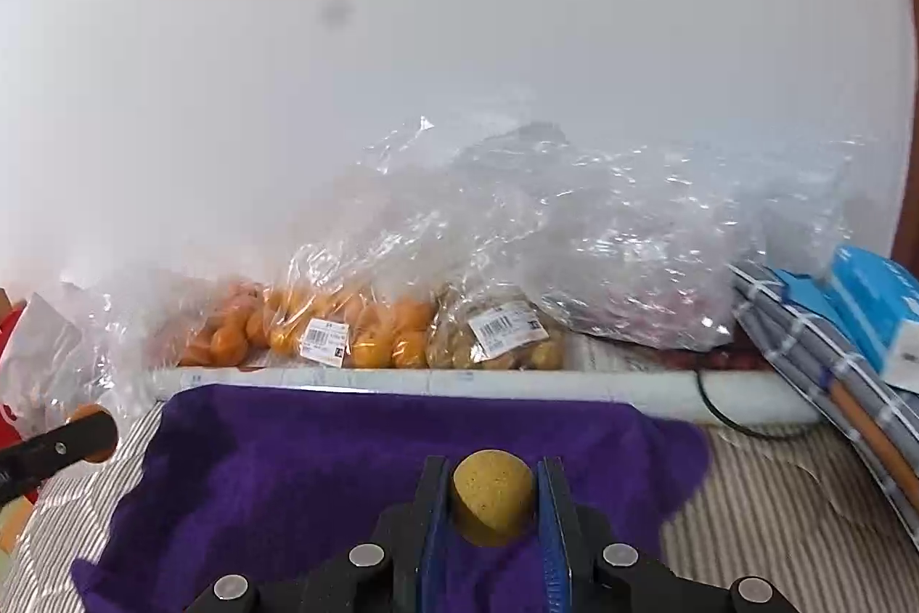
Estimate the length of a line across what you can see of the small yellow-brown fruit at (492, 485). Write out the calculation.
Real span ≈ 2.6 cm
Endpoints: (492, 449), (492, 546)
Apparent span = 546 - 449 = 97 px
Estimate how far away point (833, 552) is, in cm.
19.4
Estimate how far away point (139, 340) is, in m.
0.309
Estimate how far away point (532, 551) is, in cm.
22.5
